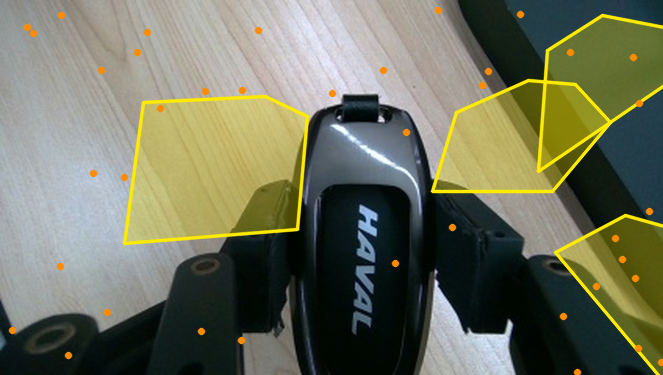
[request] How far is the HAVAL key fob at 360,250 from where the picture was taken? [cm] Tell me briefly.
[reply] Roughly 8.9 cm from the viewpoint.
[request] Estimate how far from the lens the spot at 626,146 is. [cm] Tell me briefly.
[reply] It's 17.0 cm away.
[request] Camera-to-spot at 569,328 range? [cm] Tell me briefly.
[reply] The camera is 5.2 cm from the spot at 569,328.
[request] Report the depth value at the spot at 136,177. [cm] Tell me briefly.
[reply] That's 16.5 cm.
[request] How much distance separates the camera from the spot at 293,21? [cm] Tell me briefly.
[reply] Somewhere near 17.5 cm.
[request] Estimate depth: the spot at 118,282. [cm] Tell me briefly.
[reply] Estimated at 15.9 cm.
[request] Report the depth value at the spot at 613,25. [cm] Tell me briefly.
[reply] The camera is 17.8 cm from the spot at 613,25.
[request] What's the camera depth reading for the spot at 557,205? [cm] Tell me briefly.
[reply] It's roughly 16.7 cm from the lens.
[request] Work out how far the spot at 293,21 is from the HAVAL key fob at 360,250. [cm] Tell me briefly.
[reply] Straight line: 13.7 cm.
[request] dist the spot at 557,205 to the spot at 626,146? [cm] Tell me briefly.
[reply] Straight line: 4.8 cm.
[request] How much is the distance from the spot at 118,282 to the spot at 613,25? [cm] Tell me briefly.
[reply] It comes to 28.2 cm.
